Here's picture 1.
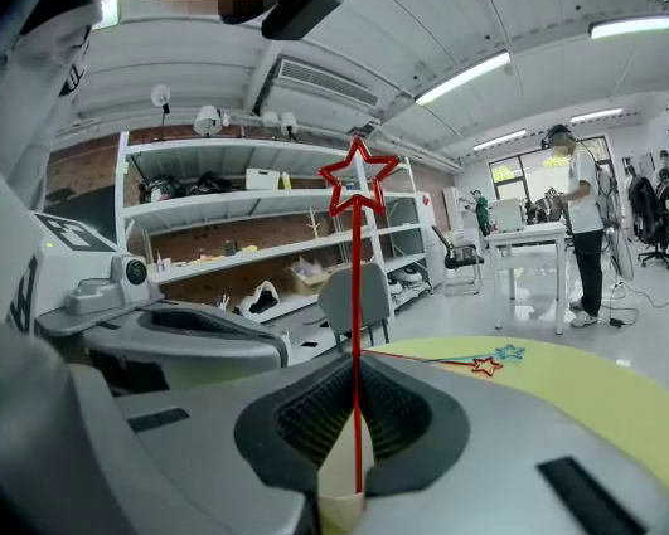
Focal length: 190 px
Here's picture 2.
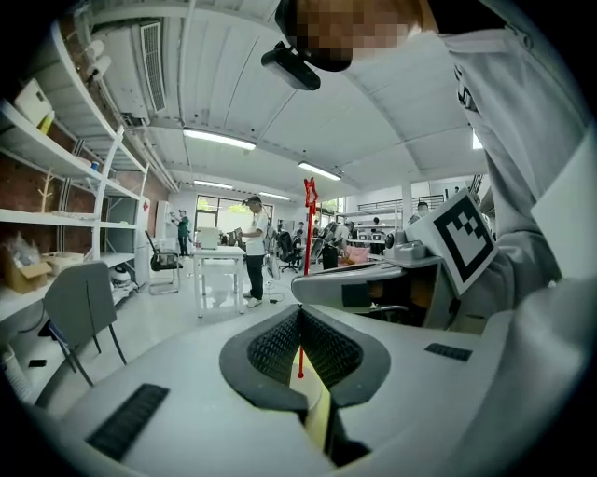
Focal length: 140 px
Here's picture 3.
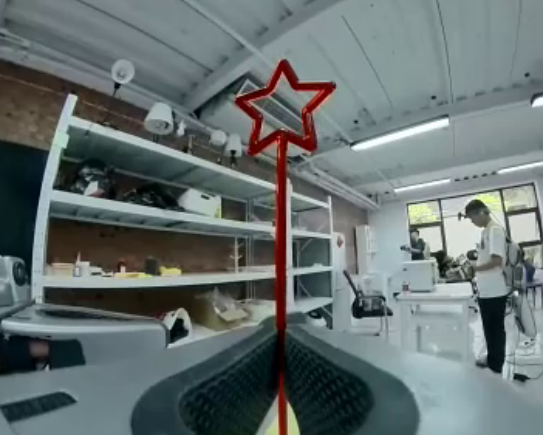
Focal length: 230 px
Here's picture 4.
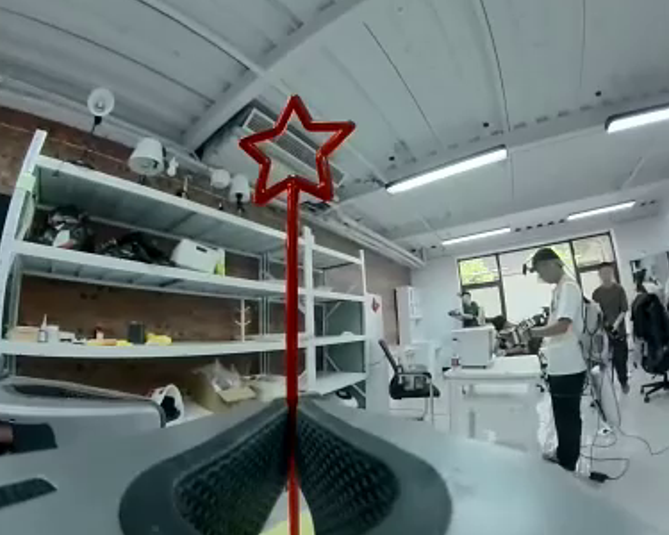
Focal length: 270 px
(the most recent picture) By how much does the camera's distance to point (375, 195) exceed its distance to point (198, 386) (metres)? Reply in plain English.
The depth of point (375, 195) minus the depth of point (198, 386) comes out to 2.42 metres.

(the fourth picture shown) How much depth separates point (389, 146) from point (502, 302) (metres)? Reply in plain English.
Measured from the camera, point (502, 302) sits behind point (389, 146) by 2.84 metres.

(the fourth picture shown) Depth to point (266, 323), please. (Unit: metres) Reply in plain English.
Along the camera's viewing axis, point (266, 323) is 2.75 metres out.

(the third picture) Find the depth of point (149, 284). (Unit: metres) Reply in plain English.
The camera is separated from point (149, 284) by 1.39 metres.

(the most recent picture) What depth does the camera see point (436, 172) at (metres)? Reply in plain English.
Point (436, 172) lies at roughly 2.72 metres from the camera.

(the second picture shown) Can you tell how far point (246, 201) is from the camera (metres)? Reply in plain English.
The depth at point (246, 201) is 1.99 metres.

